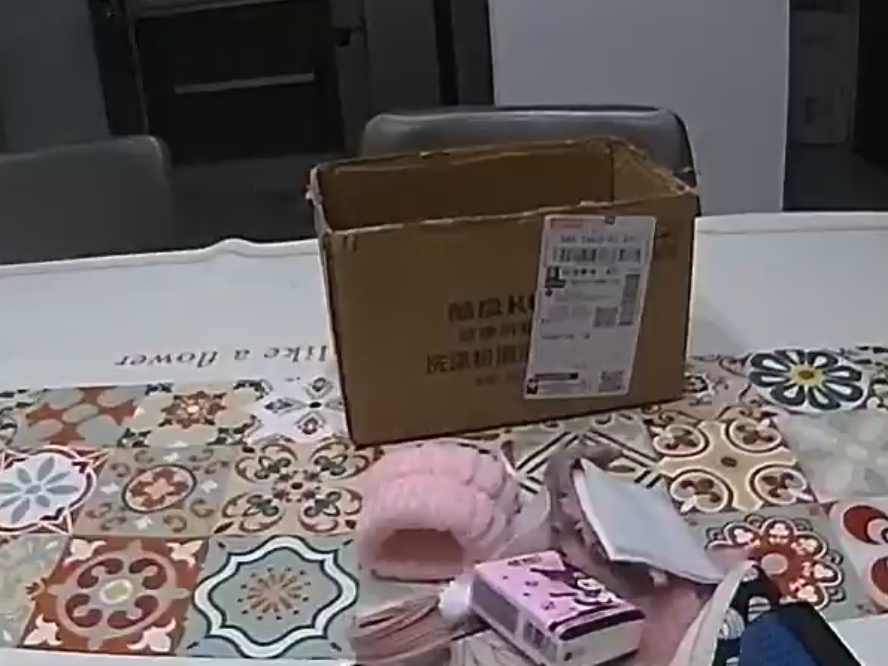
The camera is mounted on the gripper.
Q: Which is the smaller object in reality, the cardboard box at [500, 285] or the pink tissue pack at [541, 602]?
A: pink tissue pack
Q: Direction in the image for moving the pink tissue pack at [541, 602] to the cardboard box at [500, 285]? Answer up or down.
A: up
